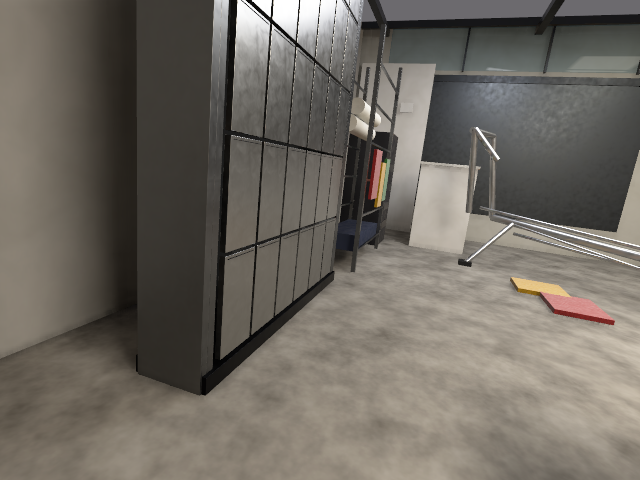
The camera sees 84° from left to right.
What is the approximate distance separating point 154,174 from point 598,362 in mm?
2550

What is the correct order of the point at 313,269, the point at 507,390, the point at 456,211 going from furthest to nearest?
1. the point at 456,211
2. the point at 313,269
3. the point at 507,390

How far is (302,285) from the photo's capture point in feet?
7.722

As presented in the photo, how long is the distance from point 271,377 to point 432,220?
12.154 feet

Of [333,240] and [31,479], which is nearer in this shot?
[31,479]

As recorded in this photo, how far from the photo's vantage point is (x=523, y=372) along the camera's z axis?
1862 mm

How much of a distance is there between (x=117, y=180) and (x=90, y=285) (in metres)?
0.579

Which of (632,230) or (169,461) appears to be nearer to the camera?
(169,461)

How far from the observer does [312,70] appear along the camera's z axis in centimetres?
193.3

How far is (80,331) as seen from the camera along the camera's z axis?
5.938ft

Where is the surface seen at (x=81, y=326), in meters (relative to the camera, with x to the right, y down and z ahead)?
(-1.256, 0.455, 1.860)

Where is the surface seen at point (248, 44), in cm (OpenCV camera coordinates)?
(-26.9, -73.7, 133.1)

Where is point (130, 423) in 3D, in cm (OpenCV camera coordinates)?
(-66.7, 64.6, 124.3)

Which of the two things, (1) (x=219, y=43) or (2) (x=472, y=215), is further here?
(2) (x=472, y=215)

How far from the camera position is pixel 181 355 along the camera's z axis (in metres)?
1.417

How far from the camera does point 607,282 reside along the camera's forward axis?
4.000 m

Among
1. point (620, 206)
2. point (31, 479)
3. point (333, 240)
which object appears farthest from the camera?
point (620, 206)

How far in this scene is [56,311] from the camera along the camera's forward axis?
1.723 metres

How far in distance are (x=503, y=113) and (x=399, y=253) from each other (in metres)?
2.950

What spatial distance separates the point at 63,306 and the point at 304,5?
1896 millimetres

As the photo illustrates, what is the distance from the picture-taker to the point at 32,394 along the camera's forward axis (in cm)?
133.3

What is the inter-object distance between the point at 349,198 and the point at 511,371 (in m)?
3.153

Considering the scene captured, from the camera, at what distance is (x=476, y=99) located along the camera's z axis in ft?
17.950
